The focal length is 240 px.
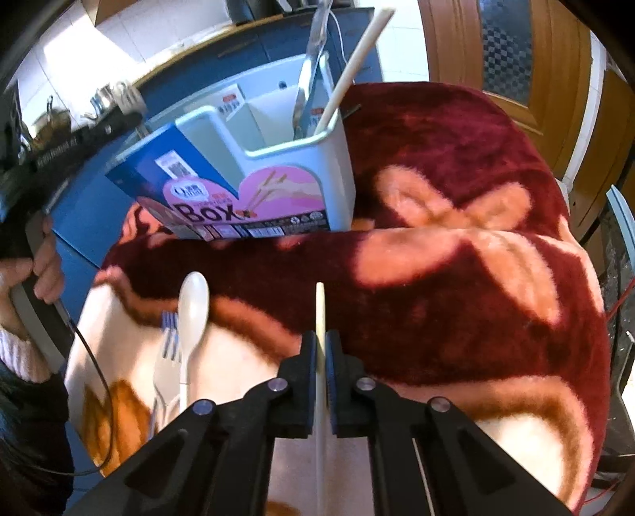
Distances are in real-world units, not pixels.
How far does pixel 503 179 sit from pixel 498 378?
6.38 inches

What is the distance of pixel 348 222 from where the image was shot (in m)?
0.178

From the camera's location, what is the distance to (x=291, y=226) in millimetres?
170

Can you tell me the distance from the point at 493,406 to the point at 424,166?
7.27 inches

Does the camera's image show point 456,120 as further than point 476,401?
Yes

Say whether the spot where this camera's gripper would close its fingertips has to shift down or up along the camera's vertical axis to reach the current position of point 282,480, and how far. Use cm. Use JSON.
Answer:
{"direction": "down", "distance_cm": 7.4}

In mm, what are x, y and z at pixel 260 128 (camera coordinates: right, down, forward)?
(-42, -109, 153)

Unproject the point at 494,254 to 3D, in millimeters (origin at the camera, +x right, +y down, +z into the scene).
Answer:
(110, -13, 122)

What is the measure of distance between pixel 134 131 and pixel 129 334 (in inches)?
7.70

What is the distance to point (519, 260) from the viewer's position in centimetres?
11.5

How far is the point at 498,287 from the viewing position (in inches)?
4.48

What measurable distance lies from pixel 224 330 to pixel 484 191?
226mm

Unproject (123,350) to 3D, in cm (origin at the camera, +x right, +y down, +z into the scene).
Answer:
(-18.8, 7.3, 17.2)

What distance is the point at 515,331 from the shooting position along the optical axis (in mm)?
100

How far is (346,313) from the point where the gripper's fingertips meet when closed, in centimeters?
2.2

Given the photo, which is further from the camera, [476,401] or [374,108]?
[374,108]

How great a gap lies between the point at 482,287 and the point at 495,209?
8.4 cm

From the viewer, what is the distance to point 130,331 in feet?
0.587

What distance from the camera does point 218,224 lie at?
0.573ft

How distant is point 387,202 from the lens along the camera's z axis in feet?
0.619

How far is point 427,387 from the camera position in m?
0.104

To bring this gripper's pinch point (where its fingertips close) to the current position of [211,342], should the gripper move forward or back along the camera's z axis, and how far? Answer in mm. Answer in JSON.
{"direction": "forward", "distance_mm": 20}

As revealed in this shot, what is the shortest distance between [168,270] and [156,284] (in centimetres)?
1.9

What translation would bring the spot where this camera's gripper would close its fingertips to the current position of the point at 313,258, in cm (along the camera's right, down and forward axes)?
(-0.4, -4.8, 3.0)

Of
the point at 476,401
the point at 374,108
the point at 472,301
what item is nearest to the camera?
the point at 476,401

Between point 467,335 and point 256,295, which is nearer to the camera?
point 467,335

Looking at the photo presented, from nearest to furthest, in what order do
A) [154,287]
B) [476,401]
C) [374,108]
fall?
[476,401] → [154,287] → [374,108]
